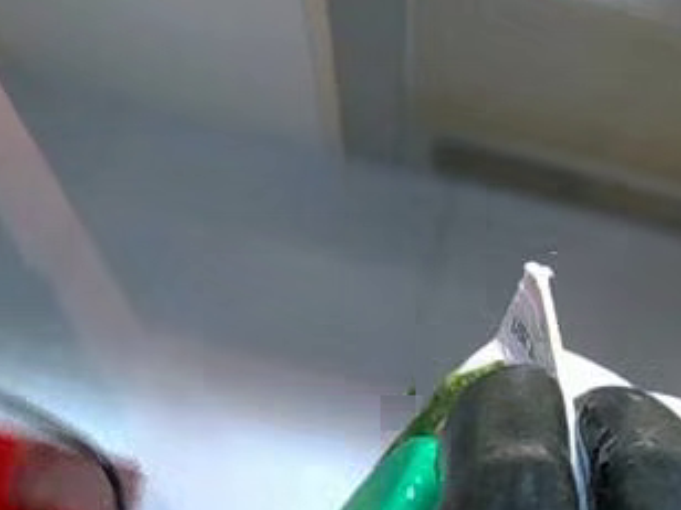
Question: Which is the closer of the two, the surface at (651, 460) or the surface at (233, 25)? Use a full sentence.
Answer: From the camera's viewpoint, the closer of the surface at (651, 460) and the surface at (233, 25) is the surface at (651, 460).

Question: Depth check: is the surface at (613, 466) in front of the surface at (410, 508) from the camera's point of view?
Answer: yep

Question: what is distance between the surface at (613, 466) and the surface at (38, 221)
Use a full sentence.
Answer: A string stretched from the surface at (613, 466) to the surface at (38, 221) would measure 746 mm.

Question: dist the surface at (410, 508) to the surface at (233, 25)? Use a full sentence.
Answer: As the crow flies, the surface at (410, 508) to the surface at (233, 25) is 567 mm.

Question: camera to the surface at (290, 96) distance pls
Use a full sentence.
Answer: The distance from the camera to the surface at (290, 96) is 710 mm.

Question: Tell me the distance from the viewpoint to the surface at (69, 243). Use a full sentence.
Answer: The distance between the lens and the surface at (69, 243) is 760 mm.

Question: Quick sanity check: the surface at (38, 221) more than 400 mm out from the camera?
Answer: yep

